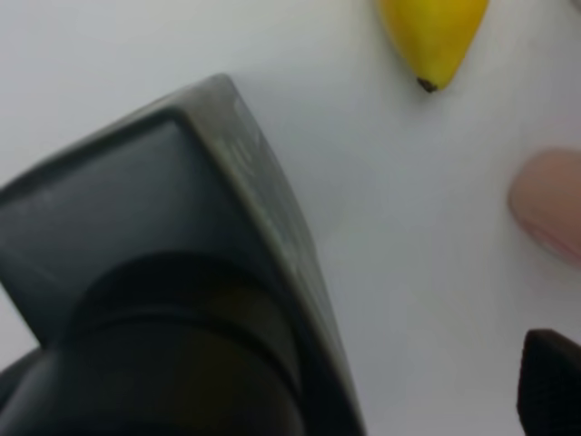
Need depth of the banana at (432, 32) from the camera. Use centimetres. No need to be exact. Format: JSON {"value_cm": 14}
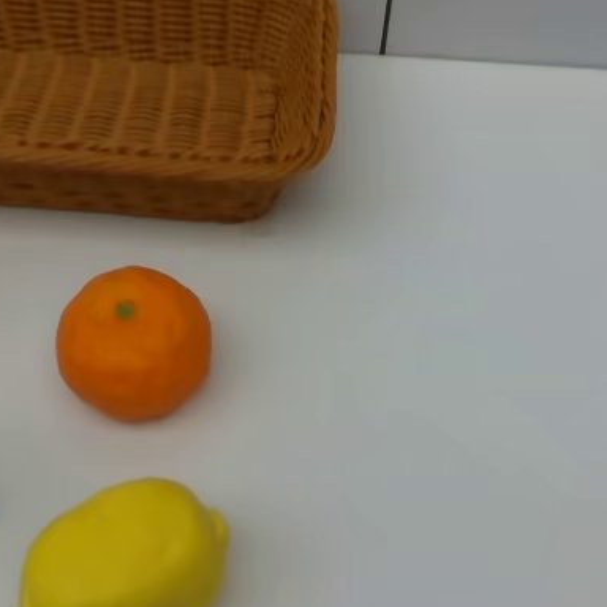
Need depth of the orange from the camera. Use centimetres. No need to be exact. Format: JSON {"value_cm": 43}
